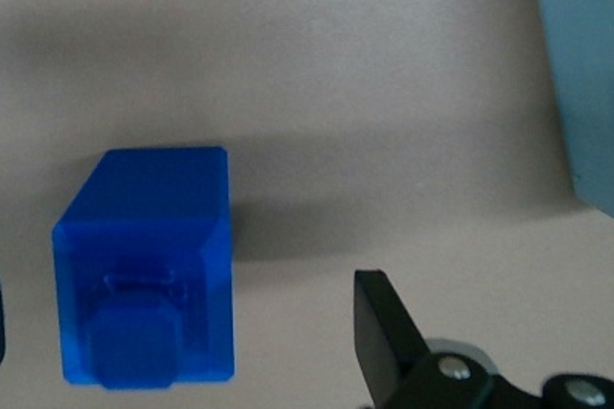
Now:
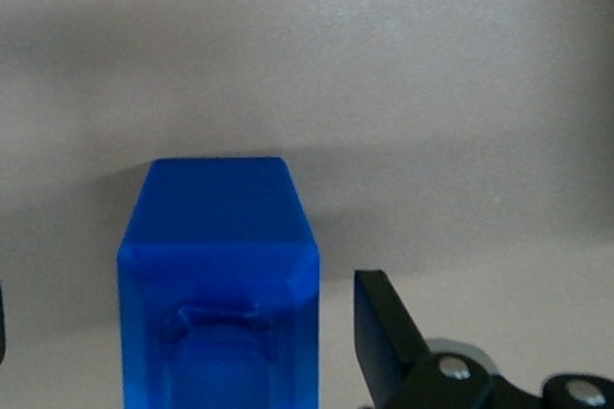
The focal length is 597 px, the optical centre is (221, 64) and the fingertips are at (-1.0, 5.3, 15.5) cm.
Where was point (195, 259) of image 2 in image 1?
[119, 234]
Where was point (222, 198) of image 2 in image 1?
[156, 182]
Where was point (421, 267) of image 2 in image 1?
[353, 248]
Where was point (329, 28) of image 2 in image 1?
[260, 28]
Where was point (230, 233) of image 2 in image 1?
[153, 212]
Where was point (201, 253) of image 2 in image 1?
[124, 229]
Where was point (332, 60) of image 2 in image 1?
[264, 58]
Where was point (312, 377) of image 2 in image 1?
[226, 338]
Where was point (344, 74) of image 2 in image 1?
[276, 71]
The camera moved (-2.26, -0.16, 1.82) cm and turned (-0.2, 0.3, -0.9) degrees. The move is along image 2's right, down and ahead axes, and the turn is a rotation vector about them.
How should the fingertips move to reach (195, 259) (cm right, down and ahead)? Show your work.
In image 1: (119, 234)
Lens distortion: small
Without the rotation = (119, 234) rotated by (0.2, -0.3, 0.9) degrees = (113, 230)
Parallax in x = 113 - 195 = -82 px
Pixels from centre = 113 - 221 = -108 px
Depth = (focal length * move right - pixels from centre * move ahead) / parallax = (597 * (-2.26) - (-108) * 1.82) / (-82) = (-1349.22 - (-196.56)) / (-82) = -1152.66 / (-82) = 14.1 cm
Right of the camera = (x - centre x) * depth / focal length = (195 - 221) * 14.1 / 597 = -0.6 cm
Down from the camera = (y - centre y) * depth / focal length = (259 - 64) * 14.1 / 597 = 4.6 cm
Offset = (right, down, depth) - fingertips = (-0.6, 4.6, 14.1) - (-1.0, 5.3, 15.5) = (0.4, -0.7, -1.4) cm
Between the fingers? yes
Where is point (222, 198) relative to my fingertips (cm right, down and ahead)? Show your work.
In image 1: (156, 182)
Lens distortion: small
Without the rotation = (156, 182) rotated by (0.2, -0.3, 0.9) degrees = (151, 179)
Parallax in x = 151 - 222 = -71 px
Pixels from centre = 151 - 221 = -70 px
Depth = (focal length * move right - pixels from centre * move ahead) / parallax = (597 * (-2.26) - (-70) * 1.82) / (-71) = (-1349.22 - (-127.4)) / (-71) = -1221.82 / (-71) = 17.2 cm
Right of the camera = (x - centre x) * depth / focal length = (222 - 221) * 17.2 / 597 = 0.0 cm
Down from the camera = (y - centre y) * depth / focal length = (198 - 64) * 17.2 / 597 = 3.9 cm
Offset = (right, down, depth) - fingertips = (0.0, 3.9, 17.2) - (-1.0, 5.3, 15.5) = (1.0, -1.4, 1.7) cm
Between the fingers? no
